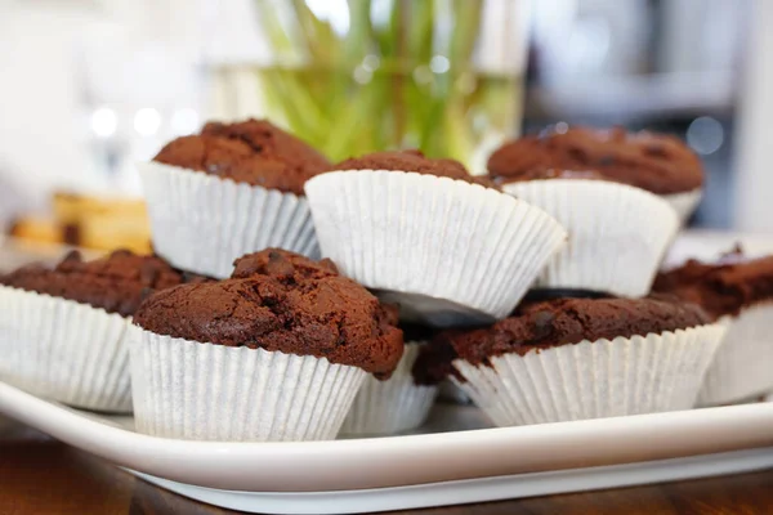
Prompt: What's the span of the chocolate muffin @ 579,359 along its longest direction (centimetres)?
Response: My estimate is 7.8 cm.

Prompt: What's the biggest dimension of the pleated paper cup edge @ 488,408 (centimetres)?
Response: Around 7.2 cm long.

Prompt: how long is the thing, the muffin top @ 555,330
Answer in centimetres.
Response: Roughly 7.3 cm at its longest.

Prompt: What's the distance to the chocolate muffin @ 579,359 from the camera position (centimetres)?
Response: Estimated at 32.7 cm.

